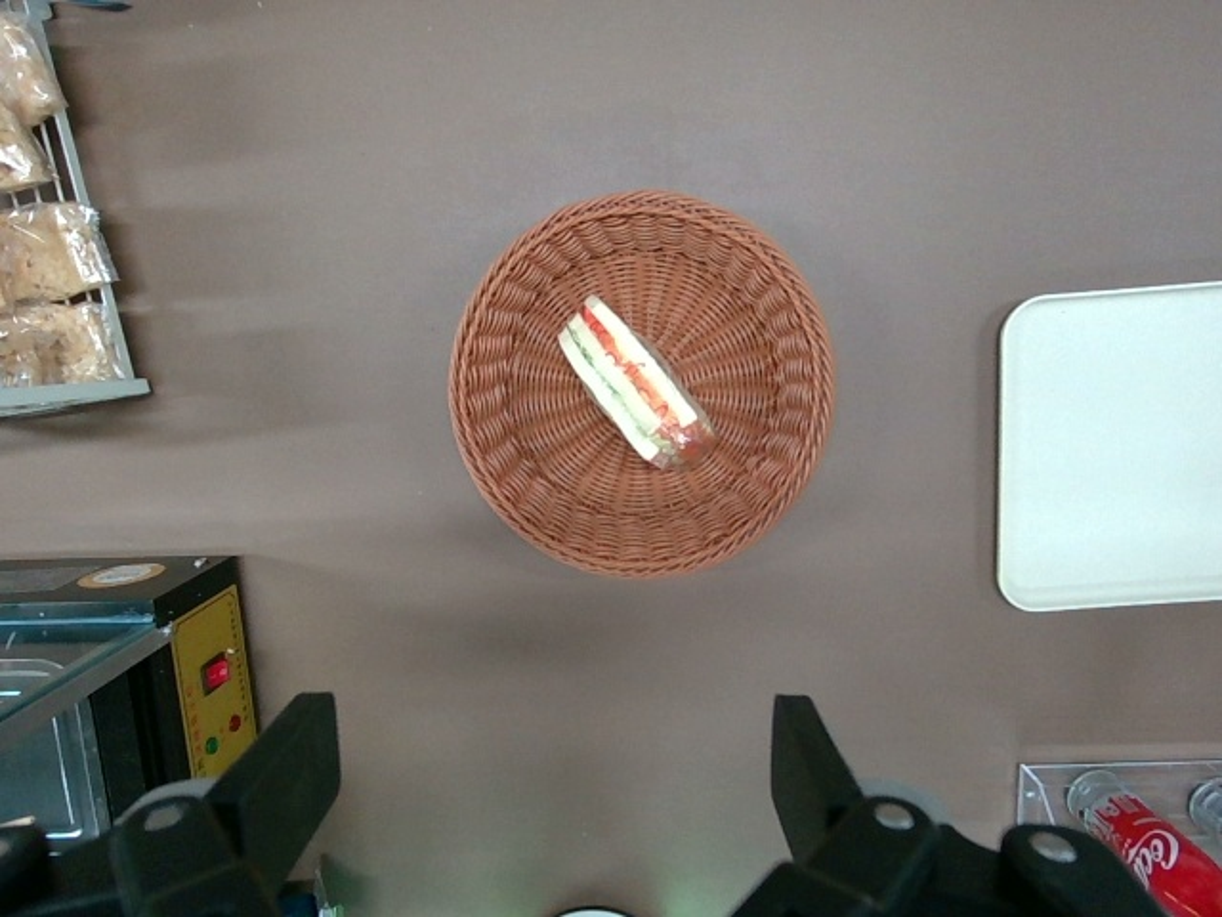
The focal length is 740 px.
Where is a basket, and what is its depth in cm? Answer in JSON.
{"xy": [516, 459], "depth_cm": 61.1}
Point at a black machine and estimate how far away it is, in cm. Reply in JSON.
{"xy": [193, 669], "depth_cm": 58.5}
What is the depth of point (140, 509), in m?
0.654
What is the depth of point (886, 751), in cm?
66.7
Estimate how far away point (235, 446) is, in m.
0.640
